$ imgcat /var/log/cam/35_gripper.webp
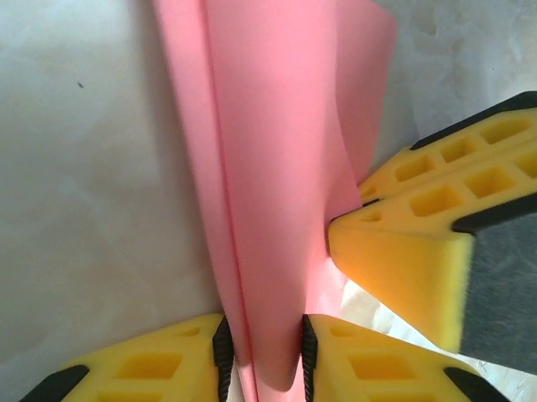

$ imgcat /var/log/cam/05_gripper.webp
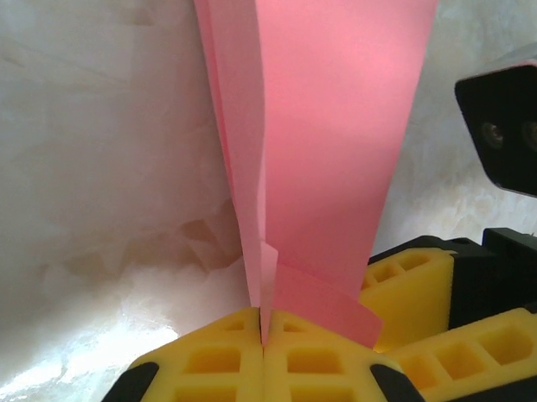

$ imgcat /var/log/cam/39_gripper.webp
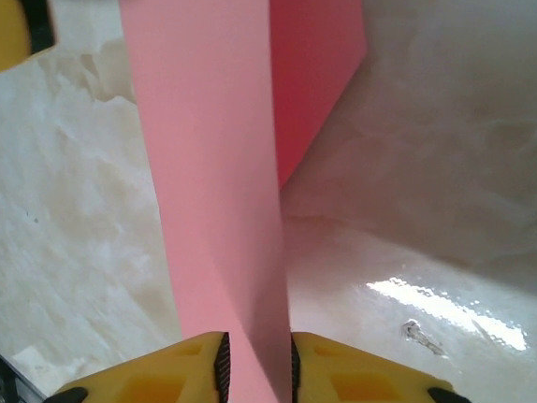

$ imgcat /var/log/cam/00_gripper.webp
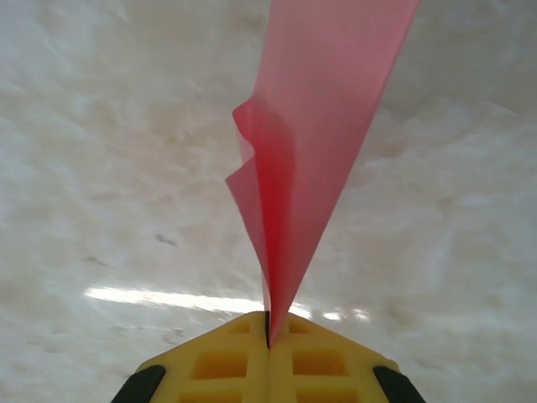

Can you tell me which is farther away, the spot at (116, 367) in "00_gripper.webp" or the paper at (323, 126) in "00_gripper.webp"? the spot at (116, 367) in "00_gripper.webp"
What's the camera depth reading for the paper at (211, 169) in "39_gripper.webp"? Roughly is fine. around 6 inches
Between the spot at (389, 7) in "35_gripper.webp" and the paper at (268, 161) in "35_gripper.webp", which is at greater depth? the spot at (389, 7) in "35_gripper.webp"
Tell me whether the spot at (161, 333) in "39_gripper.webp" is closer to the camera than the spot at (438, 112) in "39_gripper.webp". no
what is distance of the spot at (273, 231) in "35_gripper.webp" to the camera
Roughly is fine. around 4 inches
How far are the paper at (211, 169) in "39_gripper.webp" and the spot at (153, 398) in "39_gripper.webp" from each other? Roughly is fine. around 4 inches
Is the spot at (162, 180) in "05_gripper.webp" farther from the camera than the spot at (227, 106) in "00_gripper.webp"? no
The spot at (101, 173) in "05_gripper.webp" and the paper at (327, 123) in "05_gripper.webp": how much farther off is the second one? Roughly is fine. around 2 inches
